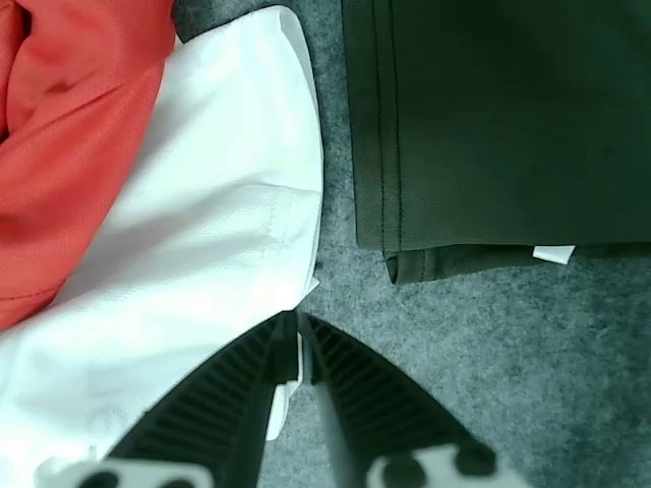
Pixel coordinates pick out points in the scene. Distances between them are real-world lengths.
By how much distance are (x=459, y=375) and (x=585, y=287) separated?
71 mm

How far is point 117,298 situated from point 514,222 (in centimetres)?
15.9

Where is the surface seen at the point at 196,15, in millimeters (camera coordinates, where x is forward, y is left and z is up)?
(184, 51, 92)

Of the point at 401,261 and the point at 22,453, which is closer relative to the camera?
the point at 22,453

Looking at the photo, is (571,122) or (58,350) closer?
(58,350)

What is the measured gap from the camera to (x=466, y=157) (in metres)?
0.190

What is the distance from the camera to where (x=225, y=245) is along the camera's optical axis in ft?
0.581

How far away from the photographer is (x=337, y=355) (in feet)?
0.373

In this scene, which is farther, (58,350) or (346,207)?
(346,207)

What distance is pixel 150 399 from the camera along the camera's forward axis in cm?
16.7

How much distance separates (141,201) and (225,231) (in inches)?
1.72

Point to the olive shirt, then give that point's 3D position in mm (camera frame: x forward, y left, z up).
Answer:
[488, 121], at (186, -66, 50)

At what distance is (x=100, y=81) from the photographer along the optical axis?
14.2cm

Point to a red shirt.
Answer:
[71, 131]

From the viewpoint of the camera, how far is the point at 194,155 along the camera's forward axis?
7.57 inches

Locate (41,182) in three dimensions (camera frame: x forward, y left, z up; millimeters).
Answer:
(152, 93, 21)

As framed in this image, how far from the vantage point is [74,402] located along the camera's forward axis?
158 millimetres

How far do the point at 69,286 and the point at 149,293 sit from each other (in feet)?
0.125

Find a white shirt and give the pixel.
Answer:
(203, 233)

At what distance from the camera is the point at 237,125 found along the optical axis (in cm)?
18.8
